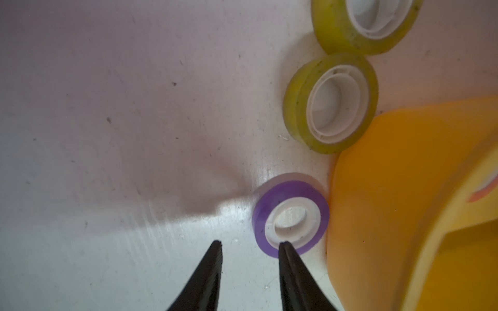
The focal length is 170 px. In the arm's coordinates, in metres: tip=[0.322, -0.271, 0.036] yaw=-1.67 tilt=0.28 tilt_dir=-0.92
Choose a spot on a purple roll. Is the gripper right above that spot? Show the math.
Purple roll: at (294, 193)
Going straight down, the gripper lands at: (242, 223)
Offset right in the picture ≈ 0.033 m
Offset up in the picture ≈ 0.020 m
Picture right, in the arm's axes = (cos(yaw), sin(yaw)) = (cos(-1.67), sin(-1.67)) = (-0.099, -0.995)
Picture up, in the arm's axes = (-sin(yaw), cos(yaw)) = (0.995, -0.099)
Move = offset right × picture right + offset up × picture up = 0.033 × (-0.099, -0.995) + 0.020 × (0.995, -0.099) = (0.017, -0.035) m
New position = tip + move = (0.322, -0.271) + (0.017, -0.035) = (0.339, -0.306) m
Length of the move = √(0.017² + (-0.035)²) = 0.039 m
Lined up (within 0.02 m)? 0.039 ≥ 0.02, so no
